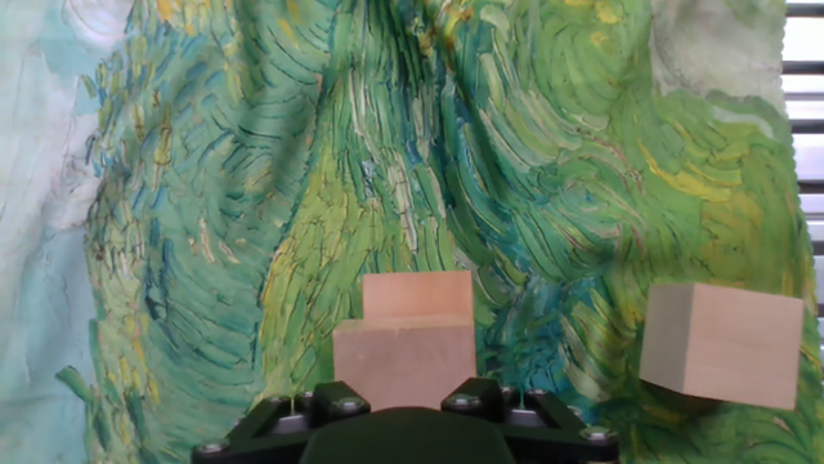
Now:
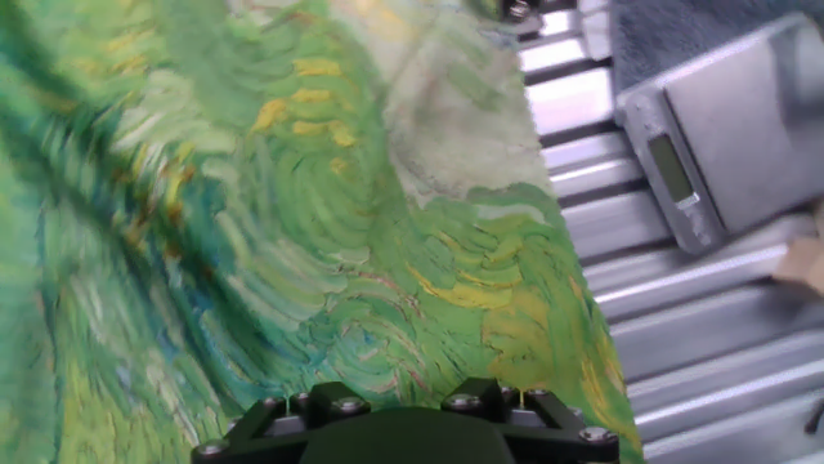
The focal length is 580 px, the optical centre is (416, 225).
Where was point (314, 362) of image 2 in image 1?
[539, 202]
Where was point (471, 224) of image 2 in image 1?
[706, 122]
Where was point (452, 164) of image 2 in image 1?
[700, 64]
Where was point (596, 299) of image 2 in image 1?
[806, 220]
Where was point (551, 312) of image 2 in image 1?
[765, 217]
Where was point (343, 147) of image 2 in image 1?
[606, 24]
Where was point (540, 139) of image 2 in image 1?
[782, 64]
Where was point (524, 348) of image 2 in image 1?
[737, 240]
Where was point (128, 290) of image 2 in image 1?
[392, 97]
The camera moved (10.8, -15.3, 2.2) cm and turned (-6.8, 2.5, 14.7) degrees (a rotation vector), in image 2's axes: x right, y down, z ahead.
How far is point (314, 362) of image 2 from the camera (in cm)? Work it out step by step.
In image 1: (539, 202)
Lens distortion: small
Without the rotation = (539, 202) rotated by (6.8, -2.5, -14.7) degrees = (496, 106)
Parallax in y = 106 - 362 = -256 px
Pixels from centre = 106 - 225 = -119 px
Depth = (focal length × move down - pixels from centre × move ahead) / parallax = (580 × (-15.3) - (-119) × 2.2) / (-256) = (-8874 - (-261.8)) / (-256) = -8612.2 / (-256) = 33.6 cm
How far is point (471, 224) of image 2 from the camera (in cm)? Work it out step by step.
In image 1: (706, 122)
Lens distortion: small
Without the rotation = (706, 122) rotated by (6.8, -2.5, -14.7) degrees = (640, -17)
Parallax in y = -17 - 224 = -241 px
Pixels from centre = -17 - 225 = -242 px
Depth = (focal length × move down - pixels from centre × move ahead) / parallax = (580 × (-15.3) - (-242) × 2.2) / (-241) = (-8874 - (-532.4)) / (-241) = -8341.6 / (-241) = 34.6 cm
